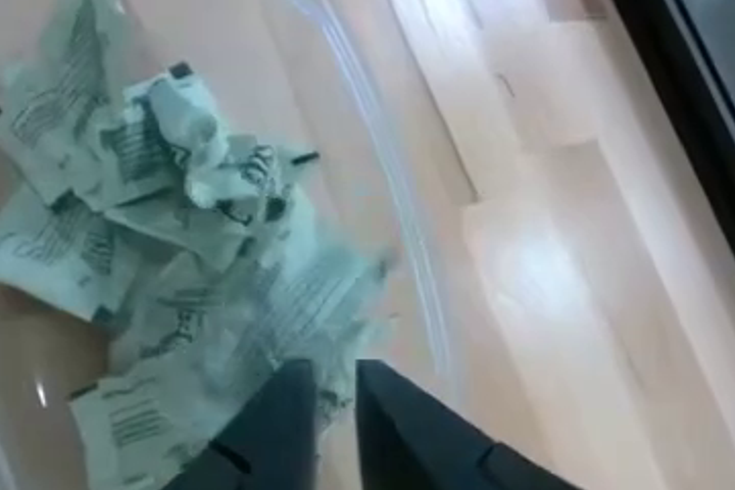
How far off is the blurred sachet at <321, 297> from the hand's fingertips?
36 millimetres.
